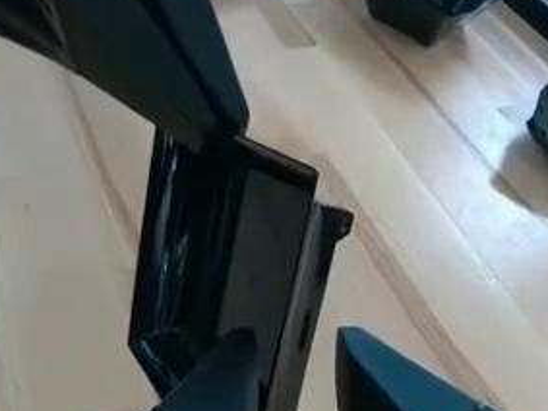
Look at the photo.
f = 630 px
Depth ordering question: the point at column 47, row 375 in front of the point at column 337, row 26 relative to the camera?
Answer:
Yes.
How far back from the lens is the point at column 471, row 235?
Answer:
About 33.1 cm.
Estimate the depth separation of the point at column 517, row 245 relative to the point at column 239, row 338.
Answer:
About 23.3 cm.
Camera distance of the point at column 510, row 223?
Answer:
About 34.2 cm.
